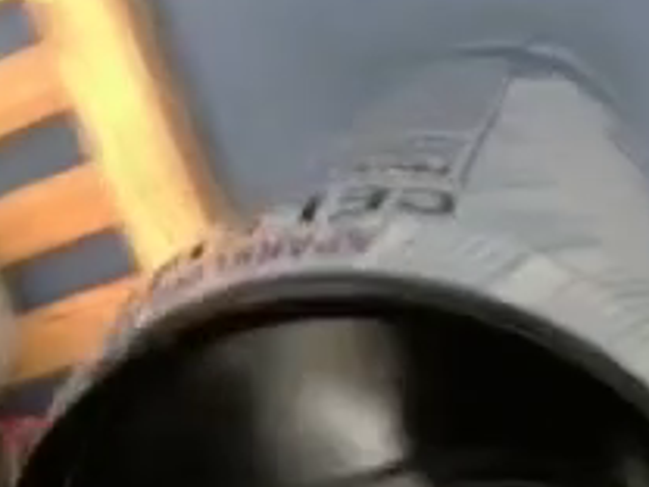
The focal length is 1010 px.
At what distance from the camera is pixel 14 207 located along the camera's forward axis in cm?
21.3

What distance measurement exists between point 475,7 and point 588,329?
0.138 meters

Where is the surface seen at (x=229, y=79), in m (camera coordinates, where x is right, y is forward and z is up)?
(-0.020, 0.206, 0.033)

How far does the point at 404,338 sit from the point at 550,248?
0.015 m

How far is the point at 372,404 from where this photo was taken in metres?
0.072

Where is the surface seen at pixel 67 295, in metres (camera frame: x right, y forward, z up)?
(-0.056, 0.216, -0.011)

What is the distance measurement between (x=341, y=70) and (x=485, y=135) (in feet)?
0.314

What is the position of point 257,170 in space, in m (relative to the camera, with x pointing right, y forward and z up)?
(-0.014, 0.209, 0.015)

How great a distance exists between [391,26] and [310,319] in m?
0.137

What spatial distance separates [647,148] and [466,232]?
5.18 inches

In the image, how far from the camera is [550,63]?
0.193m

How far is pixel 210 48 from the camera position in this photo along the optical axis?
0.206 meters

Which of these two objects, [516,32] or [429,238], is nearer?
[429,238]

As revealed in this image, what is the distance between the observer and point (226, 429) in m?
0.074

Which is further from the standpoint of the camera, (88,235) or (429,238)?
(88,235)

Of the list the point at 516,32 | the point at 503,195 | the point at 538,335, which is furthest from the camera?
the point at 516,32

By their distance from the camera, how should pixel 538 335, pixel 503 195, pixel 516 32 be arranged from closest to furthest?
pixel 538 335, pixel 503 195, pixel 516 32

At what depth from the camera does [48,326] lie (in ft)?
0.709

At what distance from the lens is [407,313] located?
2.77 inches

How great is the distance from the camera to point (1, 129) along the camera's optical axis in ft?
0.686

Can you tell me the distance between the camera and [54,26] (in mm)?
193

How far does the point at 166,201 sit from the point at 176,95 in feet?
0.073
